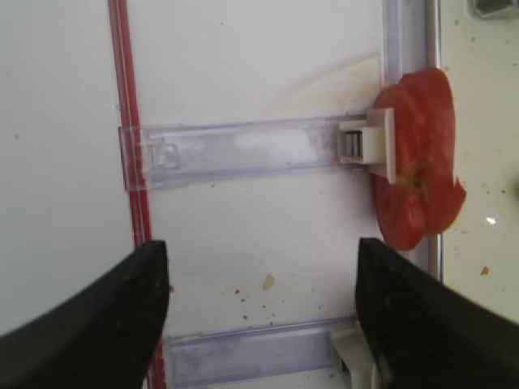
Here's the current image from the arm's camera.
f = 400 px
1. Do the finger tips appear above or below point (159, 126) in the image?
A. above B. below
B. below
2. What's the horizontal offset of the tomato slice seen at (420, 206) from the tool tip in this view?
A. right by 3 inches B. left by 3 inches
A. right by 3 inches
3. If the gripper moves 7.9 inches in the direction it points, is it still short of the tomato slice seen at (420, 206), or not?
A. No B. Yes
A. No
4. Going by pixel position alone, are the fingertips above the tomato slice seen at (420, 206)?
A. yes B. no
B. no
